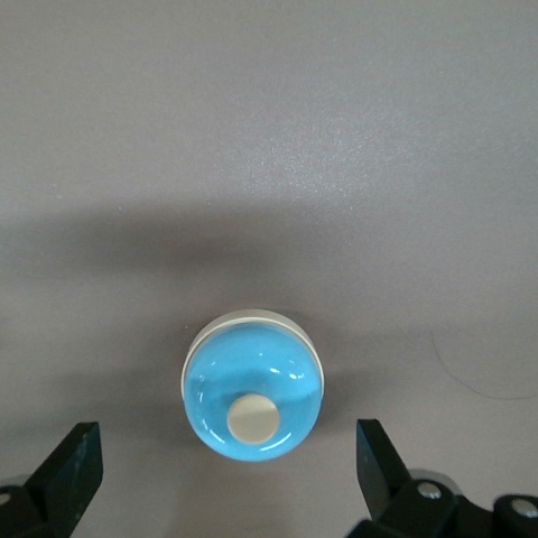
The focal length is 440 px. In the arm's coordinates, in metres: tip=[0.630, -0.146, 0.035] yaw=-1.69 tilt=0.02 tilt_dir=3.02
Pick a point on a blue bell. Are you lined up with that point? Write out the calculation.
Blue bell: at (256, 386)
Going straight down, the gripper lands at: (228, 424)
Gap right in the image ≈ 0.010 m
Gap up in the image ≈ 0.013 m
Image right, in the arm's axes = (cos(yaw), sin(yaw)) = (cos(-1.69), sin(-1.69)) = (-0.119, -0.993)
Image up, in the arm's axes = (-sin(yaw), cos(yaw)) = (0.993, -0.119)
Move = gap right × image right + gap up × image up = 0.010 × (-0.119, -0.993) + 0.013 × (0.993, -0.119) = (0.012, -0.011) m
New position = tip + move = (0.630, -0.146) + (0.012, -0.011) = (0.642, -0.157) m
Length of the move = √(0.012² + (-0.011)²) = 0.016 m
Lined up (within 0.02 m)? 0.016 < 0.02, so yes
